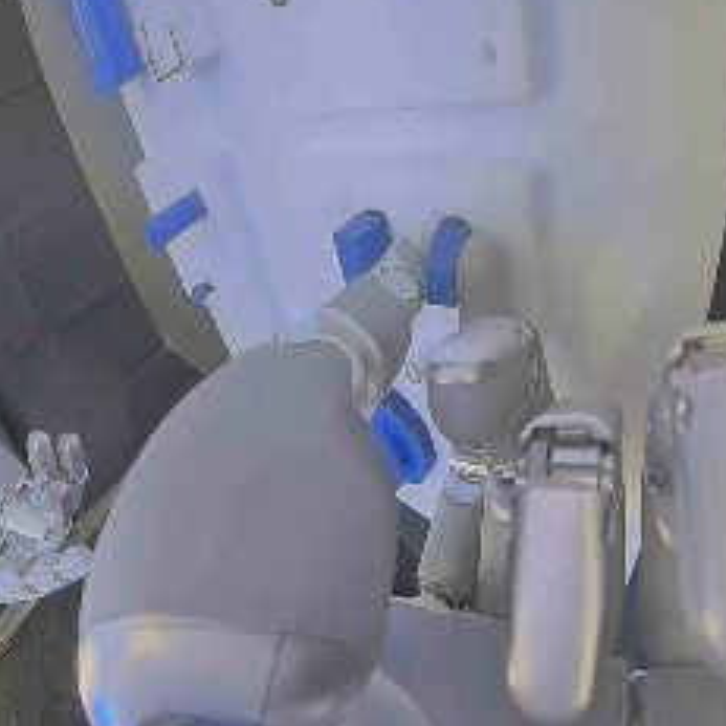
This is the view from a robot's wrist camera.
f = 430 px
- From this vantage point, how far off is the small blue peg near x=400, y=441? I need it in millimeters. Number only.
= 220
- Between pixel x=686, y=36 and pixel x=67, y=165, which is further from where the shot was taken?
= pixel x=67, y=165
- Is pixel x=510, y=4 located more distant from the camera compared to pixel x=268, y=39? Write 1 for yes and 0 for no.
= 0
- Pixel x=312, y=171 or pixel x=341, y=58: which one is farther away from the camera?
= pixel x=312, y=171
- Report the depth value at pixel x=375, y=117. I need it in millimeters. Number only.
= 137
